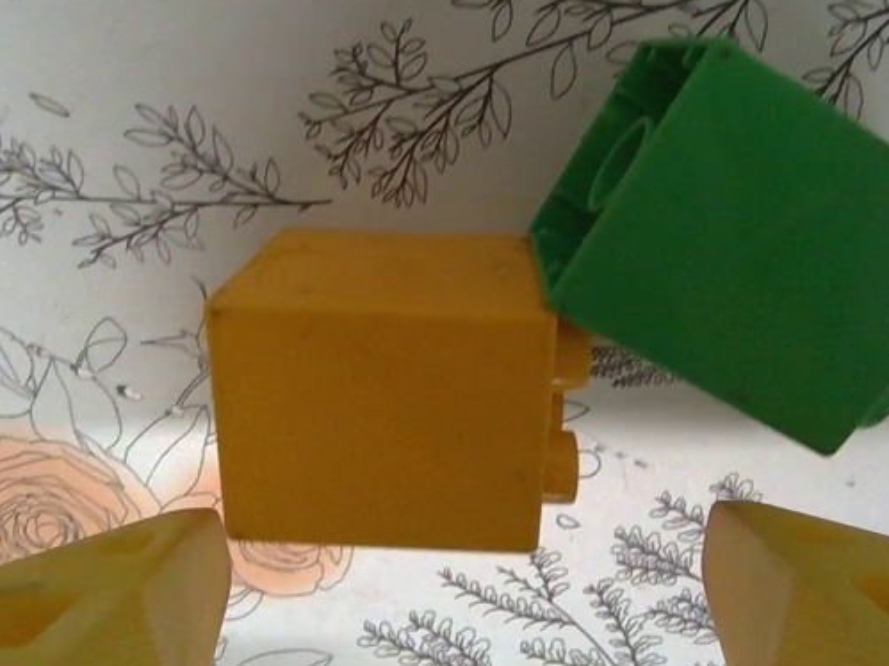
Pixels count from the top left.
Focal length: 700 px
### Splitting the image down the middle, would the left piece hold more or less of the green plastic brick @ (775, 268) than the right piece?
Less

### If rows were numbered upward starting from the bottom edge, which of the small orange-yellow plastic brick @ (383, 410) or the green plastic brick @ (775, 268) would be in a higher-numbered row?
The green plastic brick

### Reading the objects left to right like words in a sentence, does the green plastic brick @ (775, 268) come after or before the small orange-yellow plastic brick @ (383, 410)?
After

